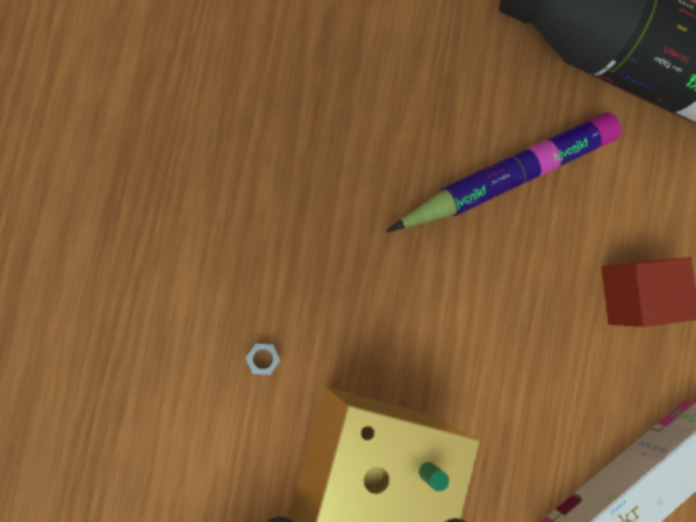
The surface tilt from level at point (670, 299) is 0 degrees.
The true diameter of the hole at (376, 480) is 1.0cm.
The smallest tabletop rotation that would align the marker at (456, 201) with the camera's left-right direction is 25 degrees.
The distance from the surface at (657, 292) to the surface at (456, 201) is 9.8cm.
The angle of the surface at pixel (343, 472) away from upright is 90 degrees.
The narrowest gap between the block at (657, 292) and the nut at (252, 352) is 15.9cm.
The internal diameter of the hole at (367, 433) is 0.5cm.
